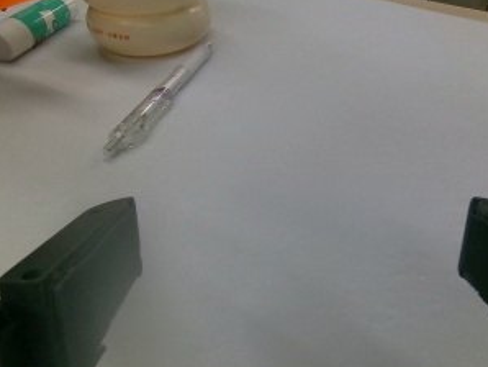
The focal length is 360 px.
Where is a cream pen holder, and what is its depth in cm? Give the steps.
Pixel: (144, 23)
Edge pixels: (89, 24), (208, 24)
Apparent span = 208 − 89 = 119 px
True span ≈ 9.2 cm
Depth = focal length × true span / apparent span = 360 × 9.2 / 119 = 27.8 cm
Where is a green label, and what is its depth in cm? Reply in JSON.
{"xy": [46, 17], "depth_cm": 30.9}
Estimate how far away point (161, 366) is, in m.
0.119
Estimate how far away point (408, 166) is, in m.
0.192
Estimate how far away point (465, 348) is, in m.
0.123
